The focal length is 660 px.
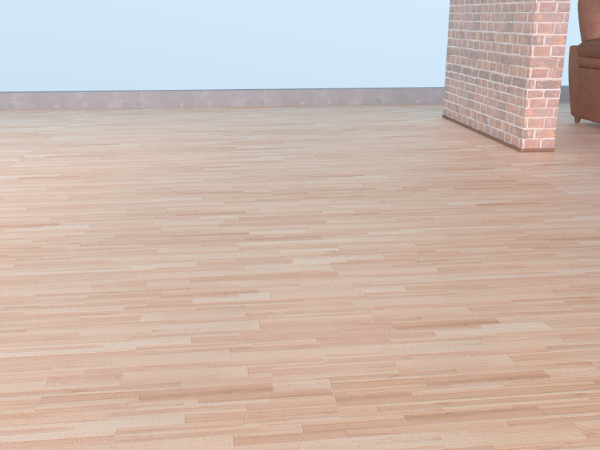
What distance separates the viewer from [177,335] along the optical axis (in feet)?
5.35

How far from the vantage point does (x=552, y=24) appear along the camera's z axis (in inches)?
143

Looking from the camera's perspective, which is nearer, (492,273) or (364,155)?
(492,273)

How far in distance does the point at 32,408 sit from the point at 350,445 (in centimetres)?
64

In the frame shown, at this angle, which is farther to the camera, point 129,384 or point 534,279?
point 534,279

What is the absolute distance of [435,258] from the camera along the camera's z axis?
215 centimetres

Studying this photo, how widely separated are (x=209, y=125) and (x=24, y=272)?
112 inches

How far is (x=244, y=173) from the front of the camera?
3302 millimetres

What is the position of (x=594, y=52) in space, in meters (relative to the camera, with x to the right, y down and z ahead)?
(1.99, -1.17, 4.43)

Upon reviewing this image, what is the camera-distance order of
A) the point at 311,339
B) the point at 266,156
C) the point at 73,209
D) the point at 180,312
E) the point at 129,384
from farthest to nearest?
the point at 266,156
the point at 73,209
the point at 180,312
the point at 311,339
the point at 129,384

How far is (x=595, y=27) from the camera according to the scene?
4.57 m

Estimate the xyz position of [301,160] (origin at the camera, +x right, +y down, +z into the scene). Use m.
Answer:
(0.01, -0.36, 3.61)

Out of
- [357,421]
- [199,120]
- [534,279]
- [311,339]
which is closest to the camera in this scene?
[357,421]

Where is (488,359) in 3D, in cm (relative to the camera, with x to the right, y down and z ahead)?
(44, 31, 152)

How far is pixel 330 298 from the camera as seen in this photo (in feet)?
6.04

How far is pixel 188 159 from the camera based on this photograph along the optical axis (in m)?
3.63

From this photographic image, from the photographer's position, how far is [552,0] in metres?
3.58

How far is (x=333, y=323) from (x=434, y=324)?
0.85 feet

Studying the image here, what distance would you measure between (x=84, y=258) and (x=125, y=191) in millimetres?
855

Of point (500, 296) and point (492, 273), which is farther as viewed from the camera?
point (492, 273)

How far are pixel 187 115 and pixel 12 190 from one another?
7.84 ft

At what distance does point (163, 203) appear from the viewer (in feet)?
9.11

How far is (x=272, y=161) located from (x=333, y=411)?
2.37 metres
